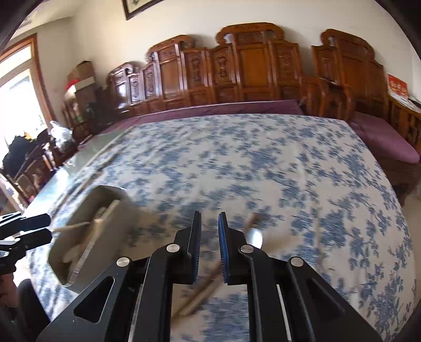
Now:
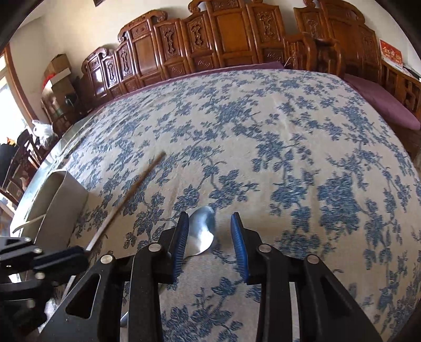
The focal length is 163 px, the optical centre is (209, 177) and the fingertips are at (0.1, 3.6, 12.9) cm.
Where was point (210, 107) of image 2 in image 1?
[244, 151]
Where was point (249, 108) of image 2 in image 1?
[275, 156]
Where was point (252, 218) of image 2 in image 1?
[279, 237]
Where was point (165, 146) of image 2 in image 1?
[213, 182]
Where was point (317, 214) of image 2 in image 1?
[318, 236]
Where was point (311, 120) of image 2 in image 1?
[320, 169]
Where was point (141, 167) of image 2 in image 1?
[193, 195]
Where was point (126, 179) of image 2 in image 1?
[179, 204]
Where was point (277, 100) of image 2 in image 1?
[296, 149]
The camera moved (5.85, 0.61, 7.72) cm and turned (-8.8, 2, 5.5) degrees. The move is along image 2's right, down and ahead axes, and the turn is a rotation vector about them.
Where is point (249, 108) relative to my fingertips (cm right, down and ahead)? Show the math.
Same point in image 1: (275, 156)
Lens distortion: too large to triangulate
Estimated depth ≈ 24.9 cm
Right of the camera ≈ 6.8 cm
Down from the camera ≈ -11.6 cm
From the fingertips = (right, down, depth) - fingertips = (6.8, -11.6, 24.9) - (0.1, 3.6, 12.9) = (6.7, -15.2, 12.0) cm
Between the fingers? no
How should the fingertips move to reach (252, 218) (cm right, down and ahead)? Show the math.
Same point in image 1: (279, 237)
Lens distortion: too large to triangulate
Estimated depth ≈ 13.2 cm
Right of the camera ≈ 3.7 cm
Down from the camera ≈ 3.5 cm
From the fingertips = (right, down, depth) - fingertips = (3.7, 3.5, 13.2) - (0.1, 3.6, 12.9) = (3.6, -0.1, 0.3) cm
Between the fingers? maybe
